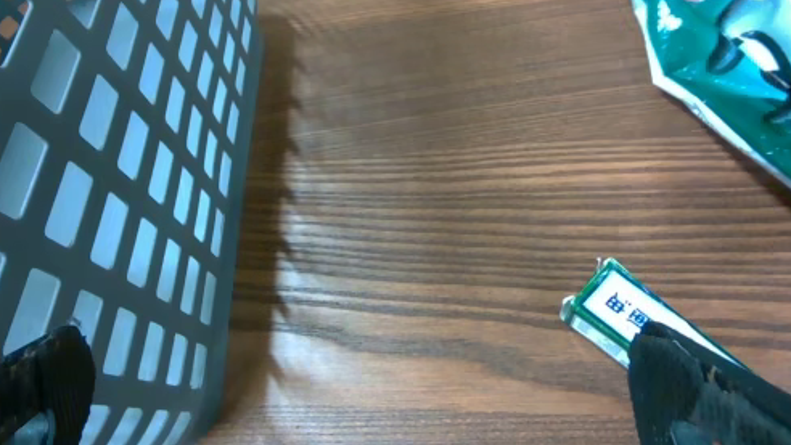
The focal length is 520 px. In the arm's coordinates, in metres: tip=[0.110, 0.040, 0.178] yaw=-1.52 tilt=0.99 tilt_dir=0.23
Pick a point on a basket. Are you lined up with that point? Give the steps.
Basket: at (106, 40)
Spot straight below the gripper: (457, 422)
Offset right in the picture ≈ -0.103 m
Offset up in the picture ≈ 0.117 m
Picture right, in the arm's axes = (cos(yaw), sin(yaw)) = (cos(-1.52), sin(-1.52)) = (0.051, -0.999)
Picture up, in the arm's axes = (-sin(yaw), cos(yaw)) = (0.999, 0.051)
Move = offset right * picture right + offset up * picture up = -0.103 * (0.051, -0.999) + 0.117 * (0.999, 0.051) = (0.112, 0.109) m
New position = tip + move = (0.110, 0.040) + (0.112, 0.109) = (0.222, 0.149) m
Distance to move = sqrt(0.112^2 + 0.109^2) = 0.156 m
Lined up (within 0.02 m)? 0.156 >= 0.02, so no
